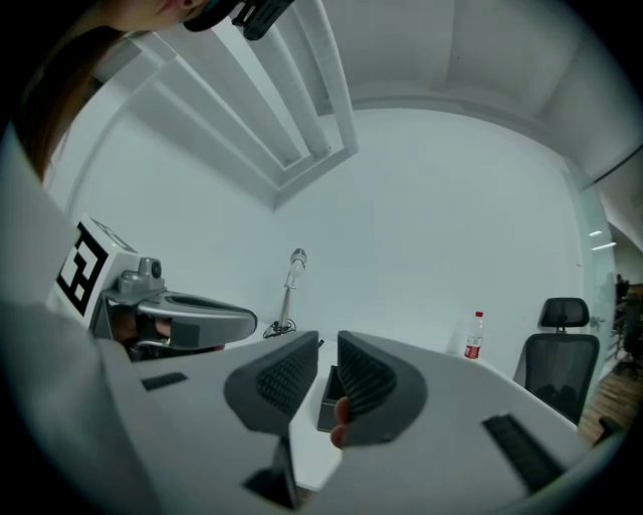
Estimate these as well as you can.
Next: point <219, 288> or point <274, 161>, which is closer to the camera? point <219, 288>
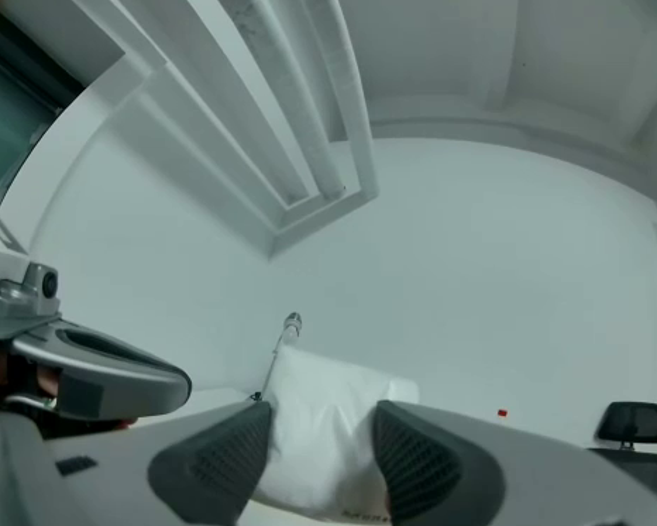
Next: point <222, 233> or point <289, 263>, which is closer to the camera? point <222, 233>
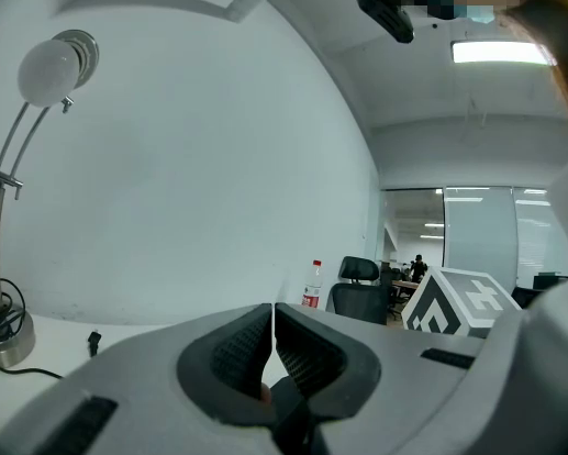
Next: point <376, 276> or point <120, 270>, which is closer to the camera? point <120, 270>
